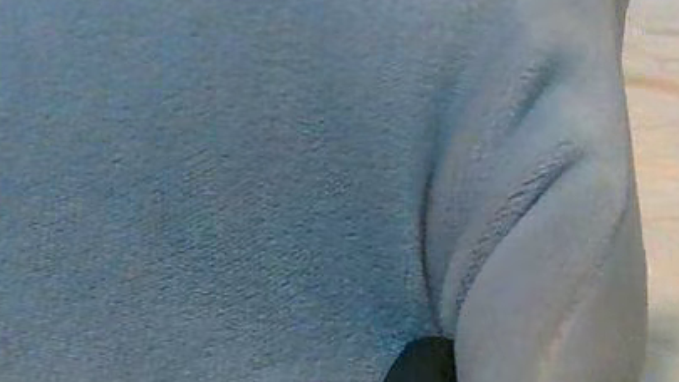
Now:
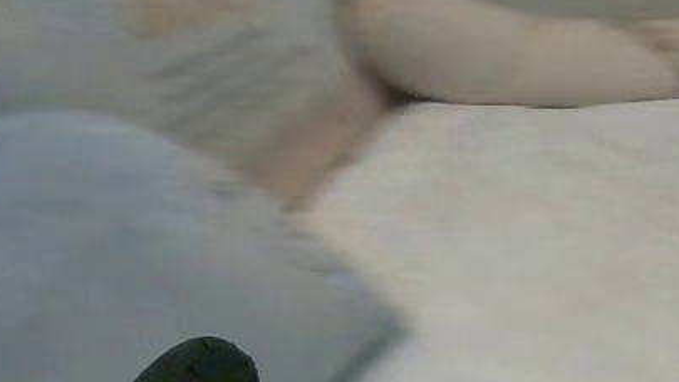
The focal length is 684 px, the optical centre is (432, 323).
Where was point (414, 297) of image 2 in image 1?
hidden
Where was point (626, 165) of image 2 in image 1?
hidden
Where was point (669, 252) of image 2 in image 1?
hidden
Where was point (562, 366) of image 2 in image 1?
hidden
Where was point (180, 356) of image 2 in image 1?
on the gripper
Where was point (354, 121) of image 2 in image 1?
hidden
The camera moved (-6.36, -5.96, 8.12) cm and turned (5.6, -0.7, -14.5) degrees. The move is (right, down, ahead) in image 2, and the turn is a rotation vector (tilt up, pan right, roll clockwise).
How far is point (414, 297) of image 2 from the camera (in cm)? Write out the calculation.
Match in image 1: hidden, so can't triangulate
Depth ≈ 52.6 cm
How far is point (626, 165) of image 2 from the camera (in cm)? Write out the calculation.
Match in image 1: hidden, so can't triangulate
Depth ≈ 77.9 cm
